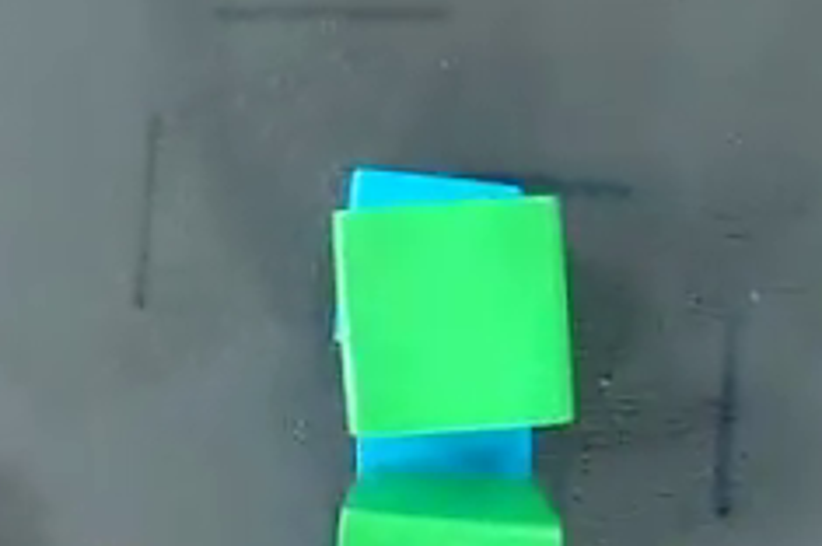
Q: Ignore everything else; how wide is the green cube at (449, 288)?
A: About 28 millimetres
